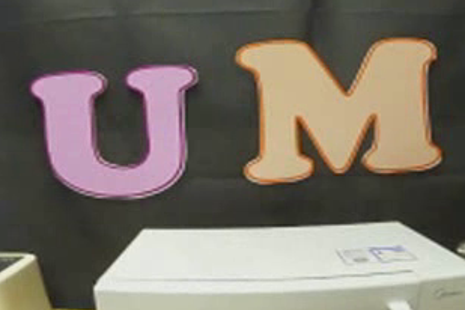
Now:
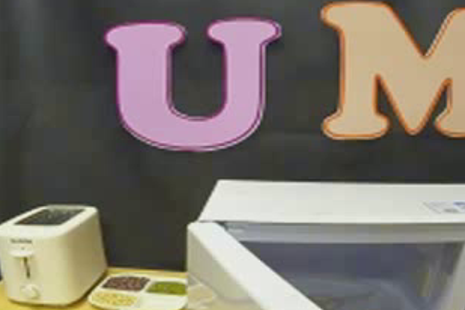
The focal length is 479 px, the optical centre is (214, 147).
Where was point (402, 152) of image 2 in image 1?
[331, 192]
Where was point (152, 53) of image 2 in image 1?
[76, 103]
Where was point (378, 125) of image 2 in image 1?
[302, 167]
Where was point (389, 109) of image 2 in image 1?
[312, 149]
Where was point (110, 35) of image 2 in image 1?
[35, 86]
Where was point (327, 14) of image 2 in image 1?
[243, 56]
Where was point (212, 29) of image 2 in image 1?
[131, 77]
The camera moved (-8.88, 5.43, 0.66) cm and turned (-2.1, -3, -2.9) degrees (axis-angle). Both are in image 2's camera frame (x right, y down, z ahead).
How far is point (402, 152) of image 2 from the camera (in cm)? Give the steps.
Same point in image 1: (331, 192)
Lens distortion: too large to triangulate
Depth by eye ~ 78.3 cm
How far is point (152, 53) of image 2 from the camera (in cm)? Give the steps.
Same point in image 1: (76, 103)
Lens distortion: too large to triangulate
Depth by eye ~ 82.5 cm
